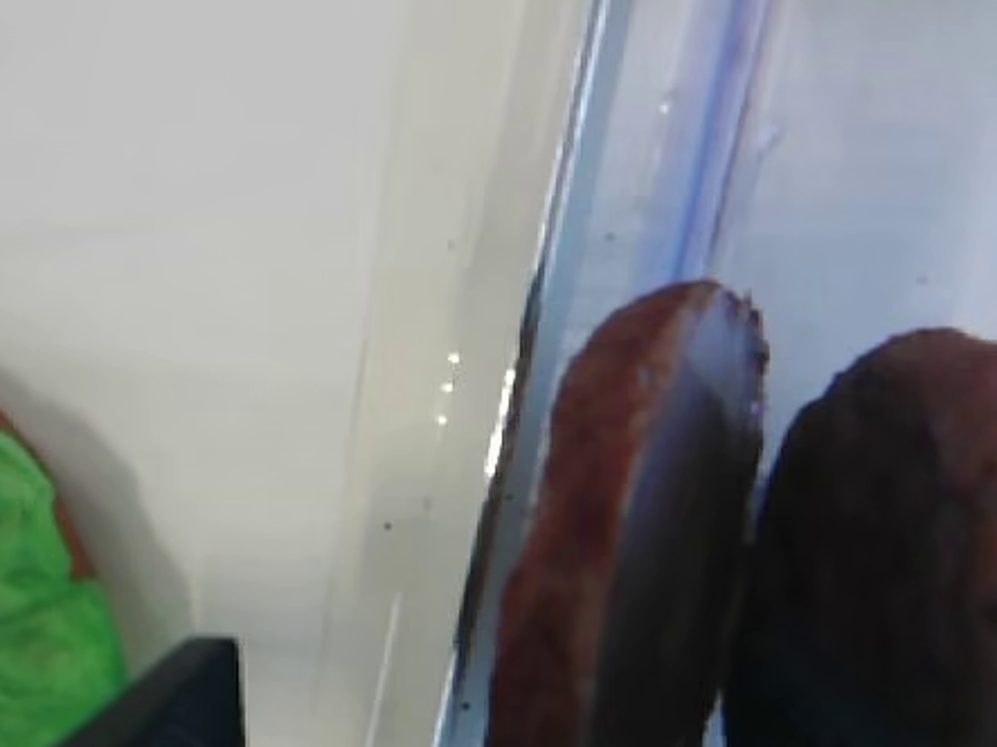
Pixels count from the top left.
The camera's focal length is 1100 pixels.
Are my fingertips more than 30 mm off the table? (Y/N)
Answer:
Y
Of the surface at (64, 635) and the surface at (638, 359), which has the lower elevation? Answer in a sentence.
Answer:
It's the surface at (64, 635).
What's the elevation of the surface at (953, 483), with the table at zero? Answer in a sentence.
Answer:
Its height is 77 mm.
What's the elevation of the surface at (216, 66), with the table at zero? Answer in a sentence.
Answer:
Its height is 0 mm.
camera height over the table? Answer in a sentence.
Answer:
The camera is at 190 mm.
